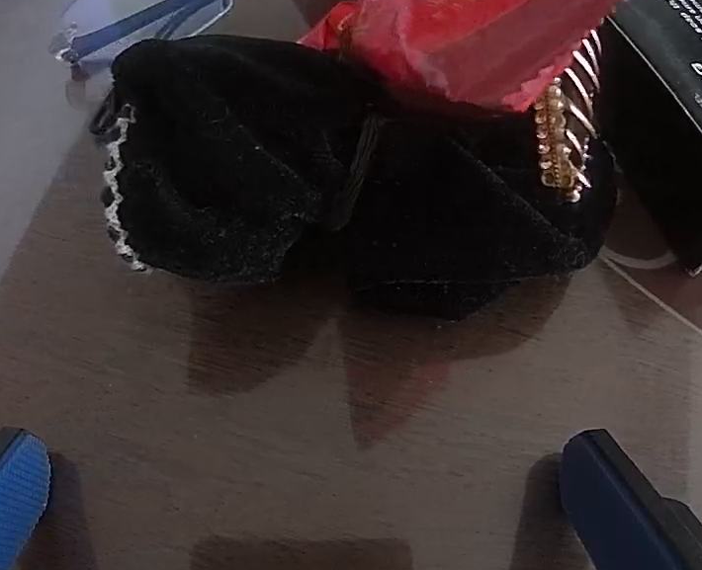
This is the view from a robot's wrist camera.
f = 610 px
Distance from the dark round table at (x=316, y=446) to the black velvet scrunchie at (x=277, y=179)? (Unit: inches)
The segment joining the black velvet scrunchie at (x=277, y=179) and the dark round table at (x=316, y=446) has a length of 2.3 inches.

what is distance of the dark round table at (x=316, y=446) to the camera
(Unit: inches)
From the lens, the dark round table at (x=316, y=446) is about 5.0 inches away.

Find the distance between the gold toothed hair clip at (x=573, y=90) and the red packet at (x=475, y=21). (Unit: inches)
Between the gold toothed hair clip at (x=573, y=90) and the red packet at (x=475, y=21), the distance is 2.2 inches.

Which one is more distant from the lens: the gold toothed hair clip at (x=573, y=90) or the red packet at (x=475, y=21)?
Depth comparison of the gold toothed hair clip at (x=573, y=90) and the red packet at (x=475, y=21): the farther is the gold toothed hair clip.

